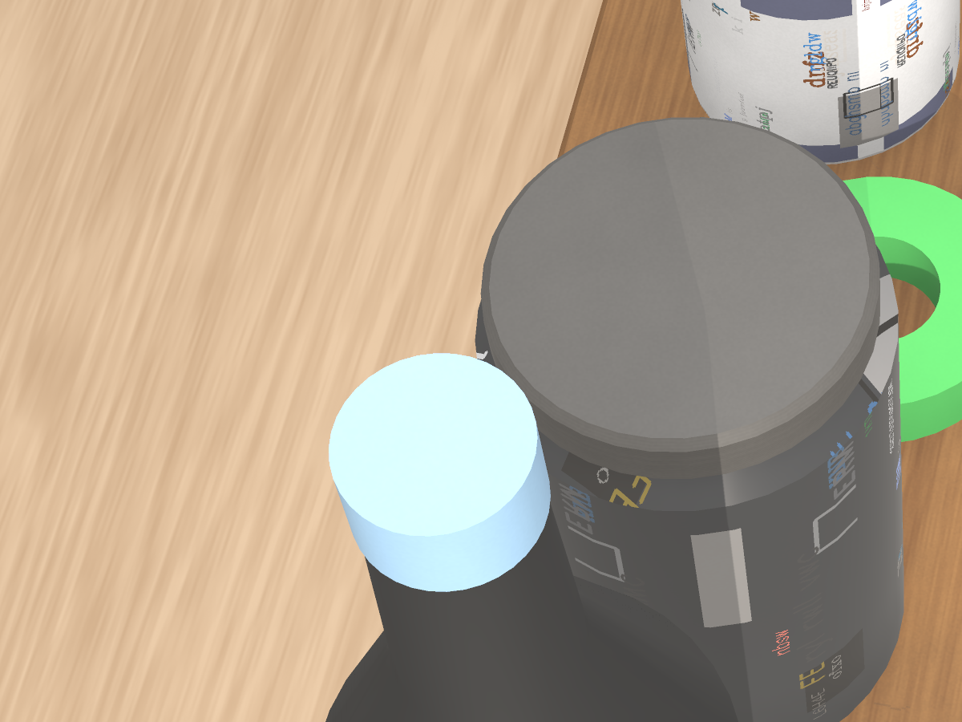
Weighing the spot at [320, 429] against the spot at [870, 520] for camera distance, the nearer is the spot at [870, 520].
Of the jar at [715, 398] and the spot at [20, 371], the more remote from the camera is the spot at [20, 371].
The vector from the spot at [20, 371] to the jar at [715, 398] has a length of 1.188 m.
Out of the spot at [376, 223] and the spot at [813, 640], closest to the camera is the spot at [813, 640].
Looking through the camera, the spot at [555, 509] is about 0.627 m away.
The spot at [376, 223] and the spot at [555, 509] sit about 1.143 m from each other.
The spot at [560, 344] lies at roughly 0.606 m from the camera.
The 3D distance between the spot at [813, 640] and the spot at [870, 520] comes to 0.036 m.
